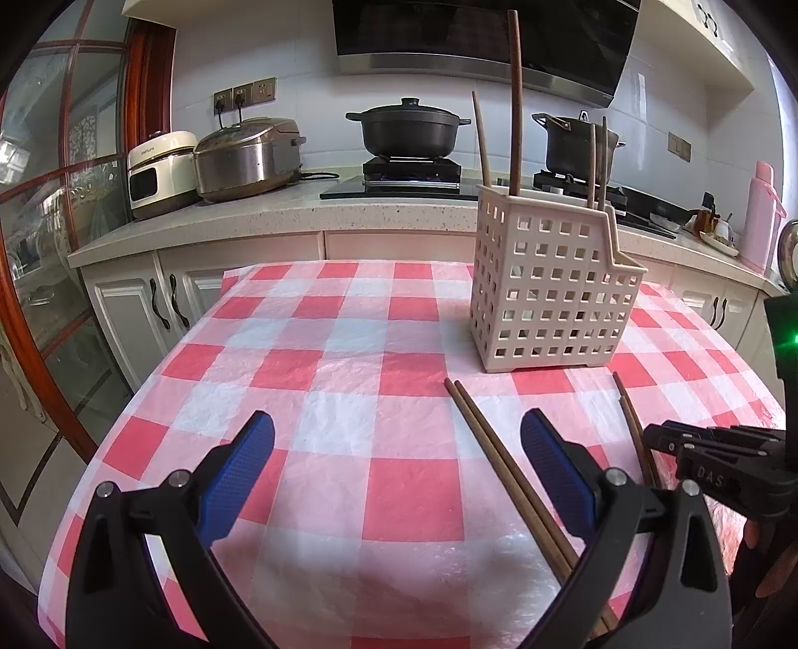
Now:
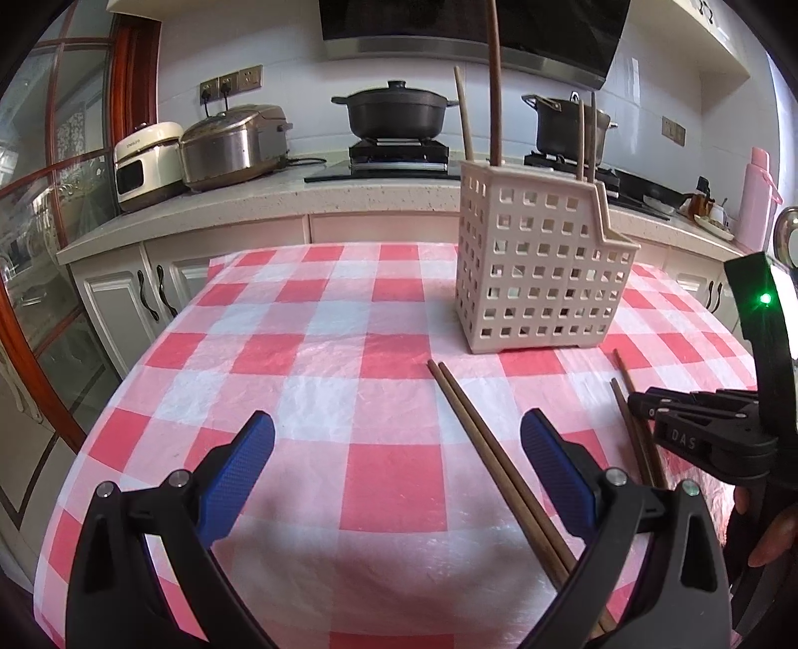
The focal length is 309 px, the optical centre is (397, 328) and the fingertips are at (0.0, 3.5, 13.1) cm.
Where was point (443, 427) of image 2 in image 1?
[459, 443]
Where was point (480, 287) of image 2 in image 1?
[496, 310]
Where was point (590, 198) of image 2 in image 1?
[601, 225]
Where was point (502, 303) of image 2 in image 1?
[517, 325]
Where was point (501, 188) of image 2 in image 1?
[519, 216]
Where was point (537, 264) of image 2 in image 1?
[550, 288]
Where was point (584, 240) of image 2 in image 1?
[595, 265]
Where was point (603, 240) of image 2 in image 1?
[613, 264]
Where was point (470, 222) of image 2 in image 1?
[487, 246]
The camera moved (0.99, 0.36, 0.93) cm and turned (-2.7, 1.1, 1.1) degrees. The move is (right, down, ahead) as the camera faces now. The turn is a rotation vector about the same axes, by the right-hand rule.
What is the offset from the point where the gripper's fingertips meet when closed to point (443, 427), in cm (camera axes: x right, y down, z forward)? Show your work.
Match in image 1: (459, 443)
Lens distortion: too large to triangulate
Estimated depth ~ 19.0 cm
Right of the camera ~ 2.9 cm
Down from the camera ~ 6.4 cm
Offset = (right, down, depth) - fingertips = (2.9, 6.4, 19.0) - (0.0, 3.5, 13.1) = (2.9, 2.9, 5.9) cm
Between the fingers? no
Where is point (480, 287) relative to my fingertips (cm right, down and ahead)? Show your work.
Match in image 1: (496, 310)
Lens distortion: small
Without the rotation = (496, 310) rotated by (2.7, -1.1, -1.1) degrees = (489, 294)
Disparity in x = 489 - 480 = 9 px, too small to triangulate
Estimated depth ~ 21.5 cm
Right of the camera ~ 5.9 cm
Down from the camera ~ -3.0 cm
Offset = (right, down, depth) - fingertips = (5.9, -3.0, 21.5) - (0.0, 3.5, 13.1) = (5.9, -6.5, 8.4) cm
Between the fingers? no
